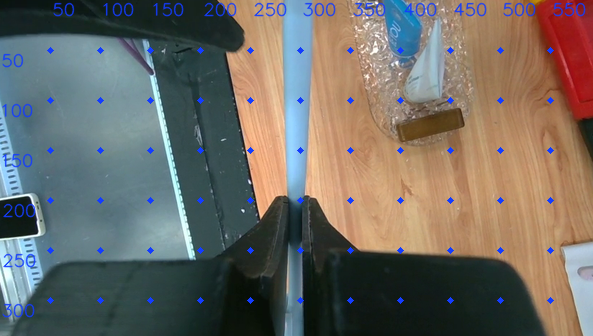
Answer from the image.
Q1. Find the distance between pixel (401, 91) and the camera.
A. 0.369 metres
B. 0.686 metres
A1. A

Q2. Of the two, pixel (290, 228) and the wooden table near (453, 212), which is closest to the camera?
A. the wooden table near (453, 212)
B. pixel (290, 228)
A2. B

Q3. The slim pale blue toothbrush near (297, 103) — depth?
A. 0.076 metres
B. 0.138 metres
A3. B

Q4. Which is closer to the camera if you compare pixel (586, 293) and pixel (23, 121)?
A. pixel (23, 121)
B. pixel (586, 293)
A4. B

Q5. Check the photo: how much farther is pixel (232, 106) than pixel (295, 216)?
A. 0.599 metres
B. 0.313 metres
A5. B

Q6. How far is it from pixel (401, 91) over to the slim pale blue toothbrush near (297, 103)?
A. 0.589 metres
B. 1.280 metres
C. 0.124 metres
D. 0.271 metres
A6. D

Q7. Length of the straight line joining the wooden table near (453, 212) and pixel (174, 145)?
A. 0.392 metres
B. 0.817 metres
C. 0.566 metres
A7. A

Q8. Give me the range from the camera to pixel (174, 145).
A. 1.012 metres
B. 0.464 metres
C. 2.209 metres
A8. B

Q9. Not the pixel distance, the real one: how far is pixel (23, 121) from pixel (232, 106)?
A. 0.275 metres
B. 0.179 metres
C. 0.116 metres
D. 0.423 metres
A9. D

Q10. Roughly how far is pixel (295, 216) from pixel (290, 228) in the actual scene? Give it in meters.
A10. 0.006 metres.

